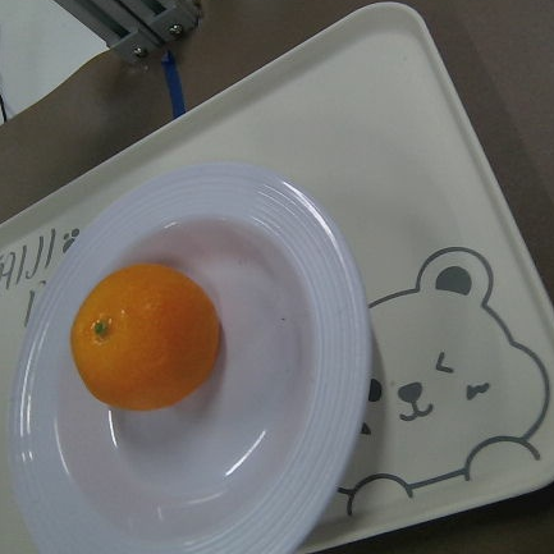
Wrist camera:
The estimated width of the orange is 6.7 centimetres.
From the viewpoint of this photo, the orange is 25.5 centimetres away.
A straight line from the orange at (143, 337) to the tray at (476, 419) would be 14.8 centimetres long.
The plate at (232, 470) sits 29.0 centimetres from the camera.
